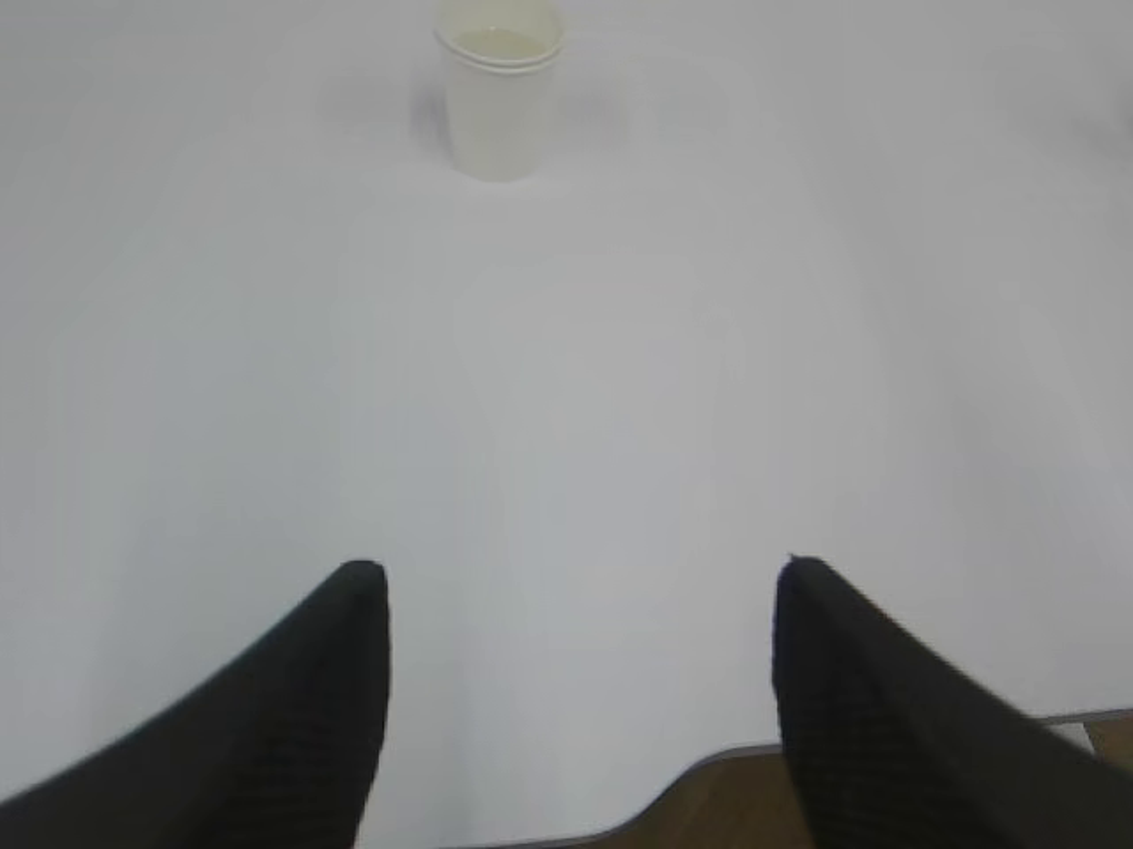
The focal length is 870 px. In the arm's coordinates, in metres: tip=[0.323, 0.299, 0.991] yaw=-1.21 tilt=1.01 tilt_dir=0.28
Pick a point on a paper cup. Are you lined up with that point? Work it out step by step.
Paper cup: pixel (501, 91)
Spot straight below the gripper: below the image
Error right in the image ≈ -0.019 m
Error up in the image ≈ 0.354 m
Image right, in the arm's axes = (cos(yaw), sin(yaw)) = (cos(-1.21), sin(-1.21)) = (0.353, -0.936)
Image up, in the arm's axes = (-sin(yaw), cos(yaw)) = (0.936, 0.353)
Move = error right * image right + error up * image up = -0.019 * (0.353, -0.936) + 0.354 * (0.936, 0.353) = (0.325, 0.143) m
Target = tip + move = (0.323, 0.299) + (0.325, 0.143) = (0.648, 0.442) m
Distance to move = sqrt(0.325^2 + 0.143^2) = 0.355 m
Lined up (within 0.02 m)? 0.355 >= 0.02, so no
